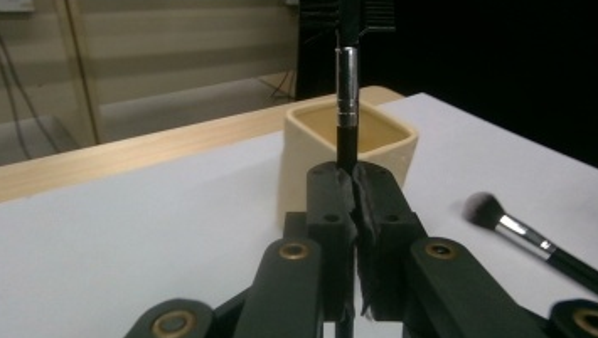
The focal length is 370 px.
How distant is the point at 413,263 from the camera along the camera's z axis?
0.230ft

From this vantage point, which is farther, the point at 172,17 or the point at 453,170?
the point at 172,17

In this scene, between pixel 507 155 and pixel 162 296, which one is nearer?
pixel 162 296

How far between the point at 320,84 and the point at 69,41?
2.996 feet

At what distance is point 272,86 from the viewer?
2293 mm

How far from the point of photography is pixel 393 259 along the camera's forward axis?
7.8cm

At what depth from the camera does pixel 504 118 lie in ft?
2.939

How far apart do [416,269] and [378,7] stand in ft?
0.258

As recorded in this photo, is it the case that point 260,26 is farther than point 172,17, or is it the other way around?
point 260,26

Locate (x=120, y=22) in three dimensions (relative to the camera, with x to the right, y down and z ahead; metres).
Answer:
(-0.631, -0.520, 1.313)

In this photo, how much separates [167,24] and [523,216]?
141.6 centimetres

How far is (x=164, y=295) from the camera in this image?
0.256 meters

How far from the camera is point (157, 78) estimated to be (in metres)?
1.494

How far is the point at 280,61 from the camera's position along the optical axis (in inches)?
73.64

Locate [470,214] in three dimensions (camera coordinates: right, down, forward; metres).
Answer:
(0.170, 0.045, 0.354)

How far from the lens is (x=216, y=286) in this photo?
0.265m

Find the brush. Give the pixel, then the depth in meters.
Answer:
(346,95), 0.104 meters

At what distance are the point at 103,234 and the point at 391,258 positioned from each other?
0.281 metres

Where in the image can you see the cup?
(309, 162)
